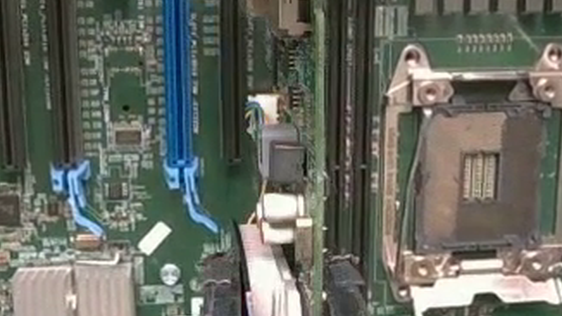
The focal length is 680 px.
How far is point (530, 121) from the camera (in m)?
0.261
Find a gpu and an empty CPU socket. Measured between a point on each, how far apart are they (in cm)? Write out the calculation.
Gpu: pixel (274, 289), depth ~ 13.6 cm
Empty CPU socket: pixel (473, 176), depth ~ 26.4 cm
Difference in the image plane ~ 8.4 cm
Depth difference = 26.4 - 13.6 = 12.8 cm
Straight-line distance = sqrt(difference in the image plane**2 + depth difference**2) = sqrt(8.4**2 + 12.8**2) = 15.3 cm
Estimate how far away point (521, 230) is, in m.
0.268
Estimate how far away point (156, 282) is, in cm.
26.2
